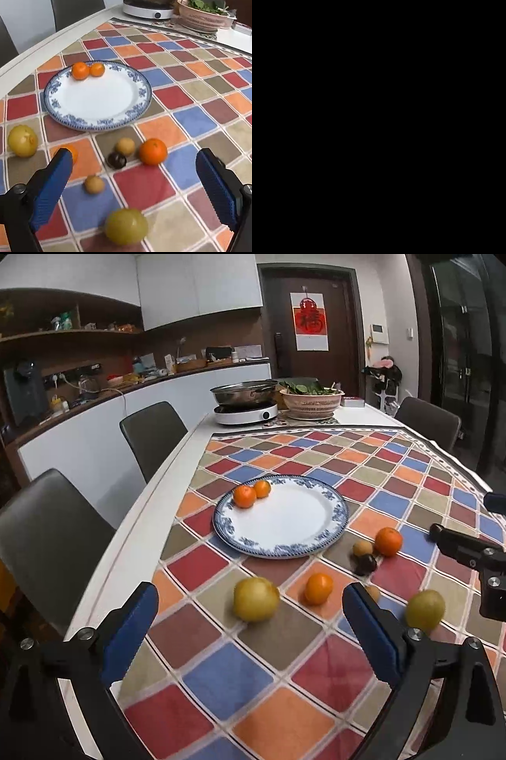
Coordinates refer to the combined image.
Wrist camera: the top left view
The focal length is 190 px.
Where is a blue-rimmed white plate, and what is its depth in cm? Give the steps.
Pixel: (100, 104)
Edges: (42, 96), (152, 96)
Span in pixels = 152 - 42 = 110 px
Actual span ≈ 21.6 cm
Distance = focal length · actual span / span in pixels = 190 · 21.6 / 110 = 37.3 cm
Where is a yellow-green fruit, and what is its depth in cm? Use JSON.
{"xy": [126, 226], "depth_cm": 16.0}
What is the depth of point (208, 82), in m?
0.452
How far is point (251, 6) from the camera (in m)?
1.811
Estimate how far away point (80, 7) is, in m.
0.908
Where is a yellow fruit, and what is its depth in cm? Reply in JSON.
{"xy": [22, 140], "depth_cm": 22.8}
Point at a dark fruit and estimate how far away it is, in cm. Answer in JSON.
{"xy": [116, 160], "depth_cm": 24.4}
